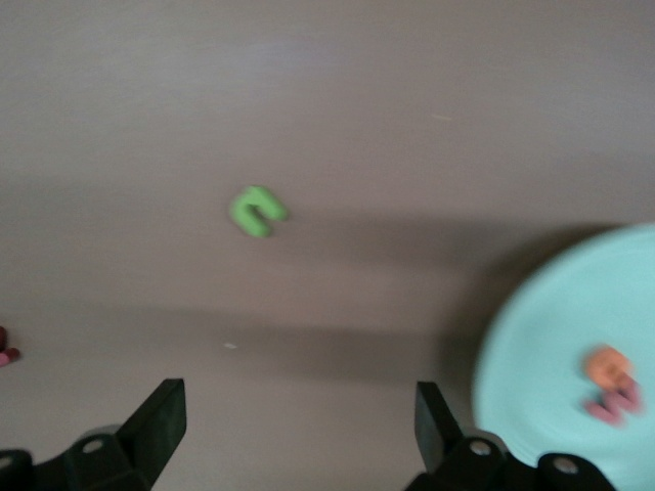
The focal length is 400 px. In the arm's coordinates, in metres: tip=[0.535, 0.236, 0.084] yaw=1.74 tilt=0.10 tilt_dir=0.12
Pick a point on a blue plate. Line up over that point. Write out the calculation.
Blue plate: pixel (590, 299)
Where the gripper would land: (312, 310)
Error right in the image ≈ 0.173 m
Error up in the image ≈ 0.007 m
Image right, in the arm's axes = (cos(yaw), sin(yaw)) = (cos(1.74), sin(1.74)) = (-0.168, 0.986)
Image up, in the arm's axes = (-sin(yaw), cos(yaw)) = (-0.986, -0.168)
Move = error right × image right + error up × image up = 0.173 × (-0.168, 0.986) + 0.007 × (-0.986, -0.168) = (-0.036, 0.169) m
Goal = tip + move = (0.535, 0.236) + (-0.036, 0.169) = (0.499, 0.405) m
Distance to move = √((-0.036)² + 0.169²) = 0.173 m
Lined up to begin with (within 0.02 m)? 0.173 ≥ 0.02, so no
